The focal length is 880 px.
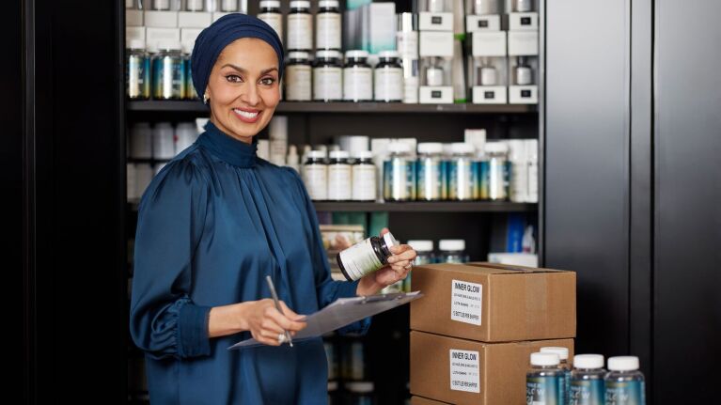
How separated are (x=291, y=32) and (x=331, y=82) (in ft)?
0.75

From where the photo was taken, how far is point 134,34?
10.3ft

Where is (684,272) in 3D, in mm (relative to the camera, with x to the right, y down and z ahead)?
(1034, 225, 2820)

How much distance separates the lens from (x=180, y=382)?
2.07 metres

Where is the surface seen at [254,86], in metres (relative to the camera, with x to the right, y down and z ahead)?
(-0.26, -0.28, 2.16)

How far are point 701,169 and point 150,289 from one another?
177 centimetres

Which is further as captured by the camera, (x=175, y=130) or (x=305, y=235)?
(x=175, y=130)

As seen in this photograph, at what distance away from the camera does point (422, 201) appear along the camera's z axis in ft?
10.6

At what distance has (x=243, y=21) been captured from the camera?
7.06 feet

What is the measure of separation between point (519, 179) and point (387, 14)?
782mm

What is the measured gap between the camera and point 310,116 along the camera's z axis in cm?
362

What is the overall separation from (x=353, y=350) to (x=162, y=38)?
1358 mm

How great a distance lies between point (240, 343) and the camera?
1853 mm

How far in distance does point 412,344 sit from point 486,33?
141 cm

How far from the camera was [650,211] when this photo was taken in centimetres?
287

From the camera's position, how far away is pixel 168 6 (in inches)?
125

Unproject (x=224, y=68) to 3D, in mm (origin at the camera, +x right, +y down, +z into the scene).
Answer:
(-332, -328, 2156)

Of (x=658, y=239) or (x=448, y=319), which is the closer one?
(x=448, y=319)

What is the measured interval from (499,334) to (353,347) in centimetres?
138

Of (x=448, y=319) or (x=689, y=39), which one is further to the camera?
(x=689, y=39)

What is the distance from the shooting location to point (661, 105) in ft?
9.32
